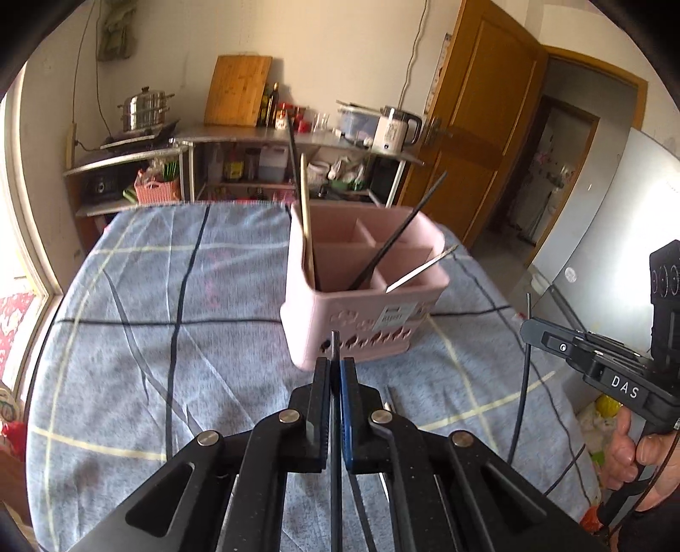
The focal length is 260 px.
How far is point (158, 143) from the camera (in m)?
0.810
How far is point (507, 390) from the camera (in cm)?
28.9
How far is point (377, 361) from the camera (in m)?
0.294
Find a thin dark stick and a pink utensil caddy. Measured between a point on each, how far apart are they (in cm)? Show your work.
Thin dark stick: at (393, 238), depth ≈ 23.7 cm
Pink utensil caddy: at (376, 322), depth ≈ 25.0 cm
Difference in the image plane ≈ 8.1 cm
Depth difference = 25.0 − 23.7 = 1.3 cm
Total distance = √(difference in the image plane² + depth difference²) = √(8.1² + 1.3²) = 8.2 cm
